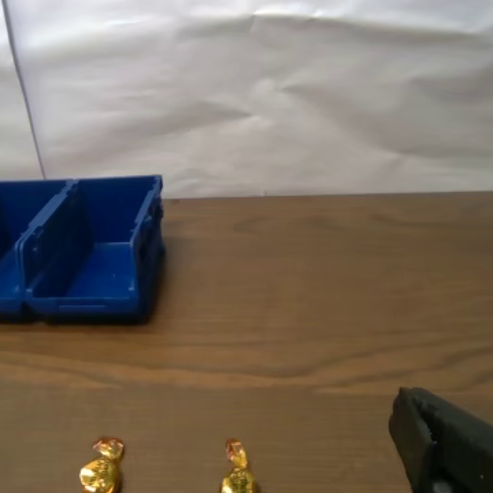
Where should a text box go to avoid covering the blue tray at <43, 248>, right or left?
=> right
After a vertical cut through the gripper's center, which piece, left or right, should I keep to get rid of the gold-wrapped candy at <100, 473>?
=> right
